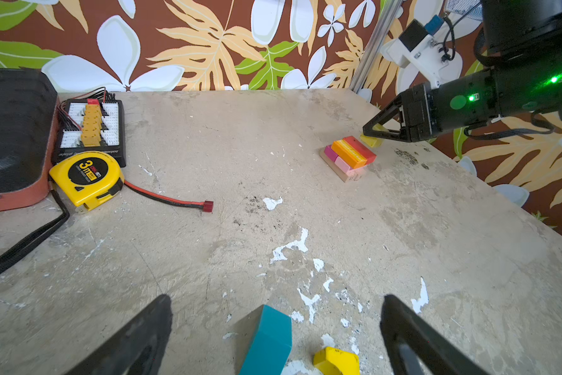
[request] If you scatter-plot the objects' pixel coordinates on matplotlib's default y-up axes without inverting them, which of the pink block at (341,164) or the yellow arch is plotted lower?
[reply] The pink block.
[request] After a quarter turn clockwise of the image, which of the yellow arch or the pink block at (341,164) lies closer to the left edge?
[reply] The yellow arch.
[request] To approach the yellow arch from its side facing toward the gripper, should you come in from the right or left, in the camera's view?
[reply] Left.
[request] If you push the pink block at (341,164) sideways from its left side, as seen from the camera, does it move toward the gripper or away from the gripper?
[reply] Away from the gripper.
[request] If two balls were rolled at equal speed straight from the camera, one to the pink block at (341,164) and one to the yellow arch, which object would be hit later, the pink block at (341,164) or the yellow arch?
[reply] The pink block.
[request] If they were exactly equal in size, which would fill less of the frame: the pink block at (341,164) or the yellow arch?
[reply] The pink block.
